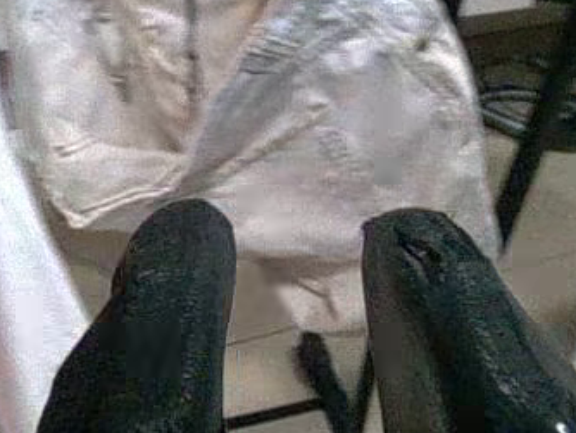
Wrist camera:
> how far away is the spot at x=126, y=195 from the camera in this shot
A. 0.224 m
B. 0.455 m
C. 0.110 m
B.
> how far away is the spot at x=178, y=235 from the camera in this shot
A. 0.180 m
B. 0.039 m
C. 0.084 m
C.
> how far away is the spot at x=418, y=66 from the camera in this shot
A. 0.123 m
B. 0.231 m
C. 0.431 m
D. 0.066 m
C.
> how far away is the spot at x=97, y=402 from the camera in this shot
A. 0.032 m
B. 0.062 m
B.
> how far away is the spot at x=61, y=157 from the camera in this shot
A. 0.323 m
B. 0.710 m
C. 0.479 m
C.
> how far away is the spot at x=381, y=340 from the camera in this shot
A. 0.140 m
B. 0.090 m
B.
